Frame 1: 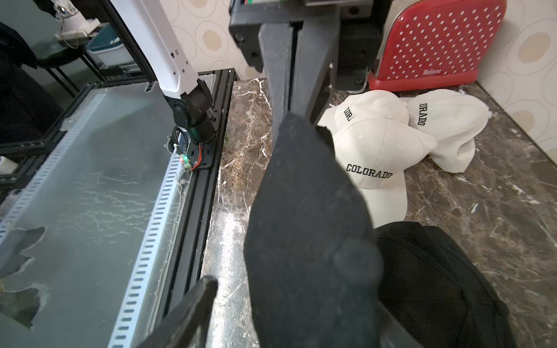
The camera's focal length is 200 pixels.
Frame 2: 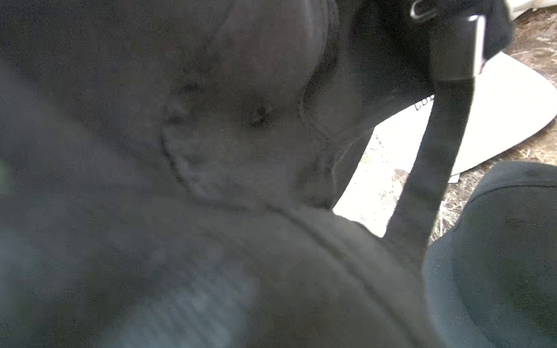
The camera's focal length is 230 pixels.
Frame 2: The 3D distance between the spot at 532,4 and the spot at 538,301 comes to 0.386 meters.
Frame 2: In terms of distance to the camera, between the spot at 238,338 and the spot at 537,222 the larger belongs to the spot at 537,222.
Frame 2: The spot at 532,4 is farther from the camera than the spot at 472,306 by 0.124 meters.
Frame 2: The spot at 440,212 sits 0.291 meters from the camera.
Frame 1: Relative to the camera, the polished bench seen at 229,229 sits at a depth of 0.391 meters.
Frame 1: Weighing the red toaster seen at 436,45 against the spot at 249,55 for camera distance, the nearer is the spot at 249,55.
